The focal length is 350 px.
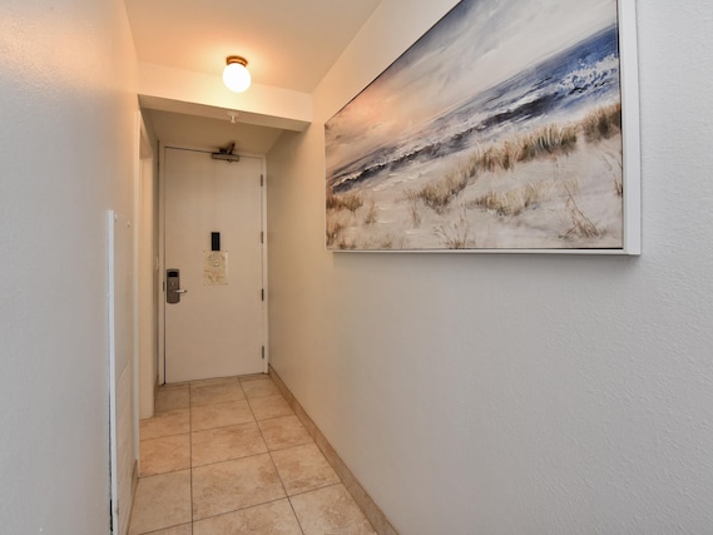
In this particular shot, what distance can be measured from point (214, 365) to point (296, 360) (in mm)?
1212

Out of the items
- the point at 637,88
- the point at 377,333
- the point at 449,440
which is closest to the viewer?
the point at 637,88

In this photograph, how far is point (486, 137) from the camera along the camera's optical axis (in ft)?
3.28

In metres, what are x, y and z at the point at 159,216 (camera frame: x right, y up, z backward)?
(-1.87, 0.49, -3.26)

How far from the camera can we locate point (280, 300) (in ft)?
10.7

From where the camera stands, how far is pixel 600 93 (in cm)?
74

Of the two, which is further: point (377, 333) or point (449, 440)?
point (377, 333)

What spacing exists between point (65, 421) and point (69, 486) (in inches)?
6.4

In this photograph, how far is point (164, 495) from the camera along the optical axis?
1.84 meters

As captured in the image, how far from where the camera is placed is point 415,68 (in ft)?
4.22

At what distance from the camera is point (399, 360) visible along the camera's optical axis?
4.85ft

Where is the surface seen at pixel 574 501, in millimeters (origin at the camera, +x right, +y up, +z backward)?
(508, -548, -839)

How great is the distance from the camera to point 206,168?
3450 mm

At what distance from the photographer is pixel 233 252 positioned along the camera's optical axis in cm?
359

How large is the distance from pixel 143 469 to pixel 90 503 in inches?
51.0

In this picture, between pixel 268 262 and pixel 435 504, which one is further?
pixel 268 262

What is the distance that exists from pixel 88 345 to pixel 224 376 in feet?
9.22

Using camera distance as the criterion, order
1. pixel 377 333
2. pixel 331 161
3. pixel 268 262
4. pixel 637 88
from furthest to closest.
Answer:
1. pixel 268 262
2. pixel 331 161
3. pixel 377 333
4. pixel 637 88

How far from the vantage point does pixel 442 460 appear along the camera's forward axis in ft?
4.10

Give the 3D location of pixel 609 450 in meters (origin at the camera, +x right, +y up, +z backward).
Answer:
(0.54, -0.39, -0.77)

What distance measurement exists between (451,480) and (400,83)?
4.80ft

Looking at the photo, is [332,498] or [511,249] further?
[332,498]

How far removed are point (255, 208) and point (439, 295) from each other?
286 centimetres
